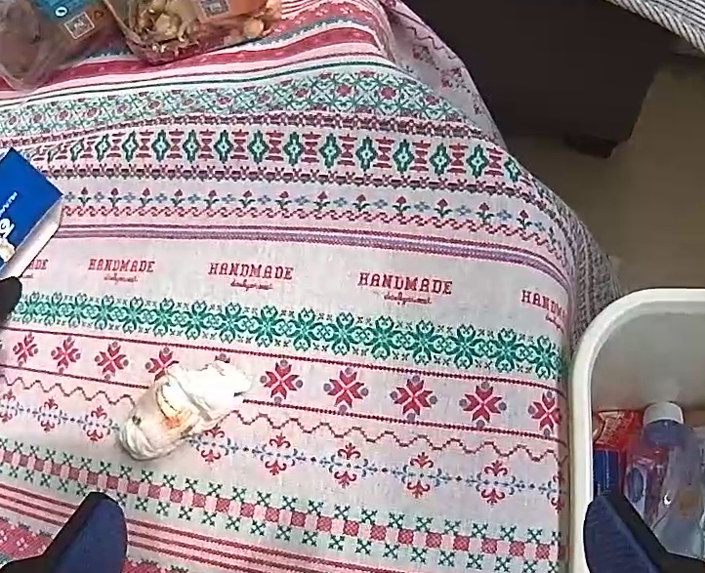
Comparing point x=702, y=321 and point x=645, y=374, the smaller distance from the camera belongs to point x=702, y=321.
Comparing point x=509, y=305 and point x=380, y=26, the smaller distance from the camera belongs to point x=509, y=305.
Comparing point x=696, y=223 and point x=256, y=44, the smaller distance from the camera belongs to point x=256, y=44.
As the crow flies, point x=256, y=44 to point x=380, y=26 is seventy-two millimetres.
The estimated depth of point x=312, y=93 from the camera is two hundred ninety millimetres.
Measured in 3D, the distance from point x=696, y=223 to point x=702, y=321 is three hundred forty-seven millimetres.
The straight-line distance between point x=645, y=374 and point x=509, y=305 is one hundred twenty-six millimetres.
